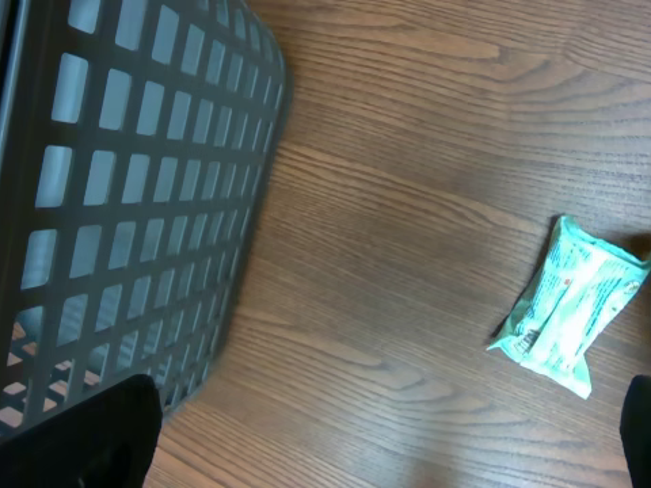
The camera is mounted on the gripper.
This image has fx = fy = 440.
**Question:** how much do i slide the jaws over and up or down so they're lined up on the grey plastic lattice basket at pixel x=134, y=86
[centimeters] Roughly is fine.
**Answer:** 11 left, then 5 up

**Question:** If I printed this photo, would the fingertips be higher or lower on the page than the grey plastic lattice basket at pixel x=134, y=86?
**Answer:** Lower

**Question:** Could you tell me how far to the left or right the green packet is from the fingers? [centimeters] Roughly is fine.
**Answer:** 16 right

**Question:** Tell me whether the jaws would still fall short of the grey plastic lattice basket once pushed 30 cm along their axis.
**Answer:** No

